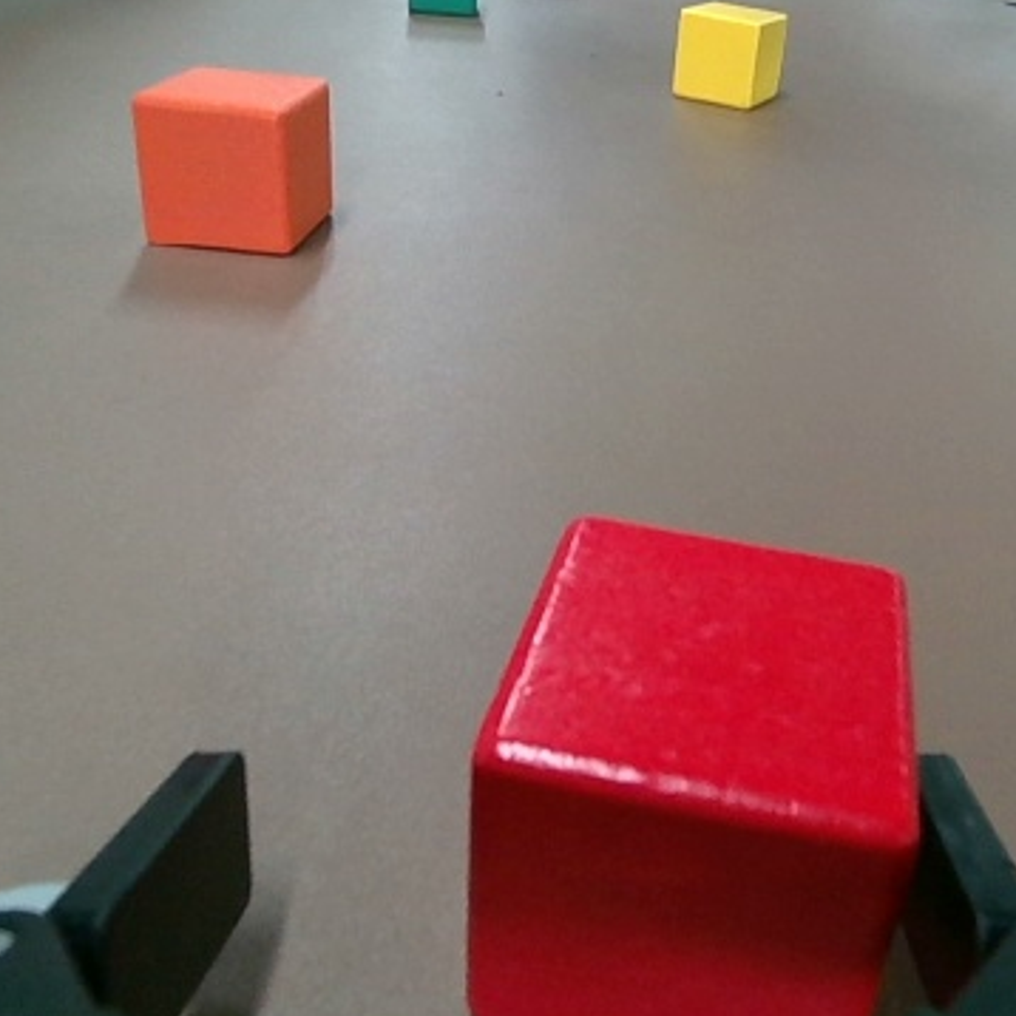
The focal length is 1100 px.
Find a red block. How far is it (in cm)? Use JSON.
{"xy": [696, 776], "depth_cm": 11.7}
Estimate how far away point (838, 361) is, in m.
0.333
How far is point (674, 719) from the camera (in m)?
0.124
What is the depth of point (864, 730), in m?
0.125
